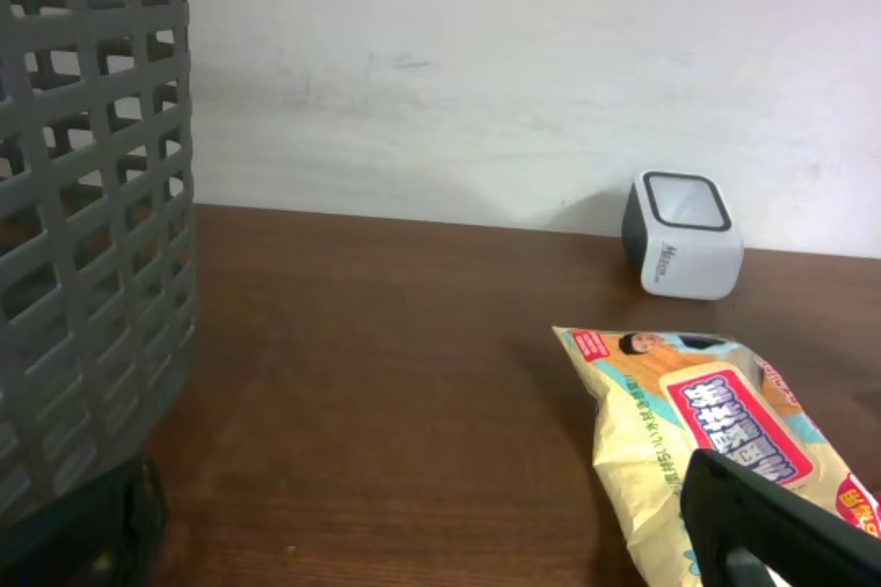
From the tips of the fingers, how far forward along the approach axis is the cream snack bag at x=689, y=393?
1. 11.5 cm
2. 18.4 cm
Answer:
2
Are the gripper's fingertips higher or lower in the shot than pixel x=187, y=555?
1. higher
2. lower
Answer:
1
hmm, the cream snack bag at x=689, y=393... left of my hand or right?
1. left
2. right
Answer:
2
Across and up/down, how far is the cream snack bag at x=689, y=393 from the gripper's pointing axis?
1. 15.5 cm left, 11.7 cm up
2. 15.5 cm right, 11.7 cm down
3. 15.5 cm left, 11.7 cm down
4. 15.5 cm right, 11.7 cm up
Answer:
2
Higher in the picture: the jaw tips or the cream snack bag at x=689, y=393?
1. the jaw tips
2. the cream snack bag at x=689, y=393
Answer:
2
